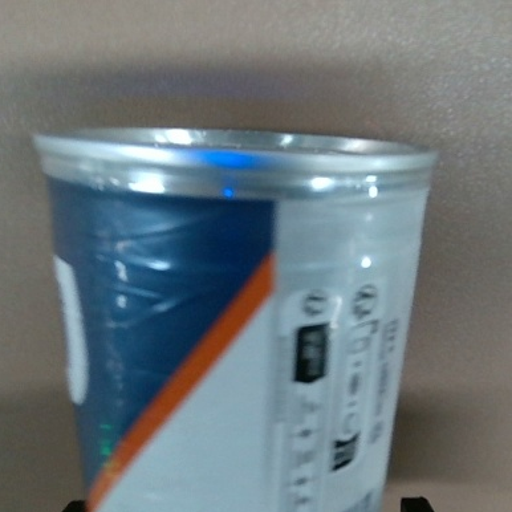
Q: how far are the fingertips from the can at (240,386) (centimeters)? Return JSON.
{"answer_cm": 8.3}

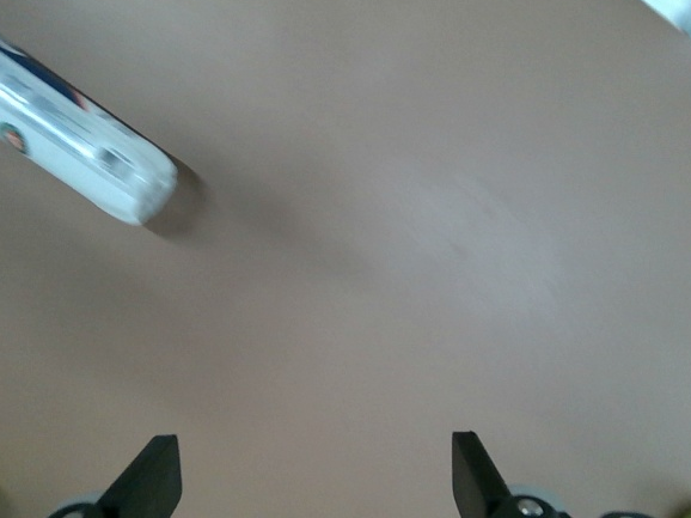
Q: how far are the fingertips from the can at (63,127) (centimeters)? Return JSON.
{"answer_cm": 37.0}

